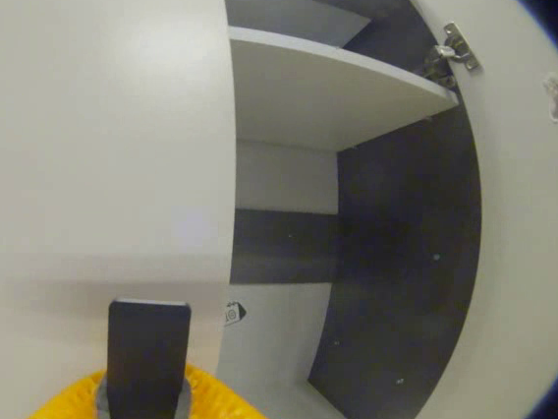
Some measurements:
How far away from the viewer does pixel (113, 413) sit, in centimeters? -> 9.5cm.
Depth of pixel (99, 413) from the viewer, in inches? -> 3.2in.
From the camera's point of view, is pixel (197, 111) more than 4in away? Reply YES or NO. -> YES.
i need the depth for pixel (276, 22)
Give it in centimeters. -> 43.6cm.
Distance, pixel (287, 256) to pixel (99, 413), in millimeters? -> 423mm.
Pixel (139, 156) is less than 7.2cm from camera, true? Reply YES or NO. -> NO.
